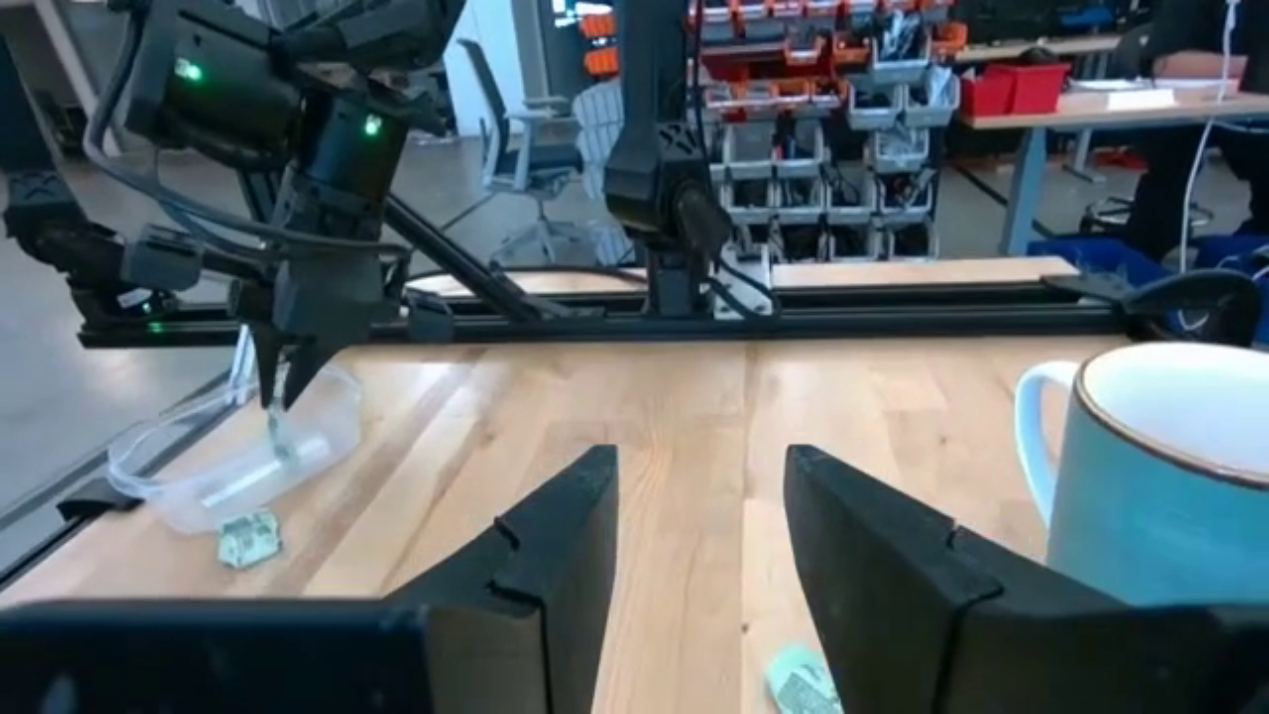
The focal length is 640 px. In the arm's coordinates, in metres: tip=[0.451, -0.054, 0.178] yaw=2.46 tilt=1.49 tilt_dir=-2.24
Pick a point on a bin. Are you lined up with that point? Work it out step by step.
Bin: pixel (230, 480)
Spot straight below the gripper: below the image
Error right in the image ≈ -0.290 m
Error up in the image ≈ 0.244 m
Image right, in the arm's axes = (cos(yaw), sin(yaw)) = (cos(2.46), sin(2.46)) = (-0.777, 0.630)
Image up, in the arm's axes = (-sin(yaw), cos(yaw)) = (-0.630, -0.777)
Move = error right · image right + error up · image up = -0.290 · (-0.777, 0.630) + 0.244 · (-0.630, -0.777) = (0.072, -0.372) m
Goal = tip + move = (0.451, -0.054) + (0.072, -0.372) = (0.523, -0.426) m
Distance to move = √(0.072² + (-0.372)²) = 0.379 m
Lined up (within 0.02 m)? 0.379 ≥ 0.02, so no
